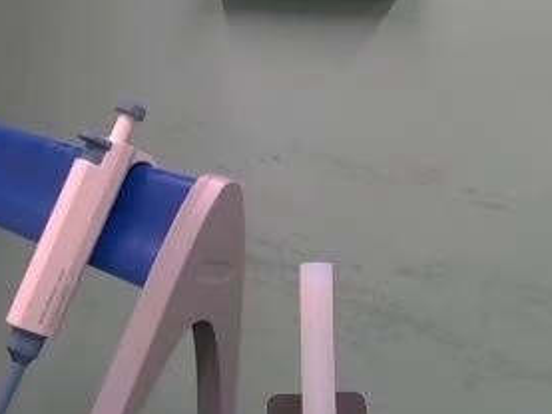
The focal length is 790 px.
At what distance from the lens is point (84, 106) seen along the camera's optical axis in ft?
3.589

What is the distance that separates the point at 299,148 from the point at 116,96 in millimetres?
320

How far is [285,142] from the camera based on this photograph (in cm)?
87.5

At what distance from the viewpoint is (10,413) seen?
1.118 meters

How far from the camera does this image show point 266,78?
0.901m

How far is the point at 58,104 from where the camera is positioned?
44.49 inches

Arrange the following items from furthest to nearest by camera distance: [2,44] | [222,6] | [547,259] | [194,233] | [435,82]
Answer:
[2,44], [222,6], [435,82], [547,259], [194,233]

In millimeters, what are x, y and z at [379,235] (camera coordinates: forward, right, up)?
(797, 104, -28)

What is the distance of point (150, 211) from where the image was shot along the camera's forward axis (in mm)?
462

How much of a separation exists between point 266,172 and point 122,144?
0.430m

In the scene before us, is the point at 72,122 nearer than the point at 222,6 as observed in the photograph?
No

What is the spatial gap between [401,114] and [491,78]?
98 millimetres

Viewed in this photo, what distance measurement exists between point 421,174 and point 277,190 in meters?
0.175

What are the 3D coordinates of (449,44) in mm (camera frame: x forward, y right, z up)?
(765, 171, 161)

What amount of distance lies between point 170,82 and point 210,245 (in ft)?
1.948

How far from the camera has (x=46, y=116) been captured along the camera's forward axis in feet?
3.754

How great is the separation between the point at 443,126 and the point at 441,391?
0.819ft

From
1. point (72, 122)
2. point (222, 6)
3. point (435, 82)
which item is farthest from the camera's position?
point (72, 122)

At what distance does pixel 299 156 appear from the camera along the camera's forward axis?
33.96 inches

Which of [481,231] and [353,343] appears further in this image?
[353,343]

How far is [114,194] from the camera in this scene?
46.8cm

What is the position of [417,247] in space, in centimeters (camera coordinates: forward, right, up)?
(77.1, 13.7, -3.8)

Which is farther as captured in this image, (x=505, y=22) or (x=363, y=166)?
(x=363, y=166)
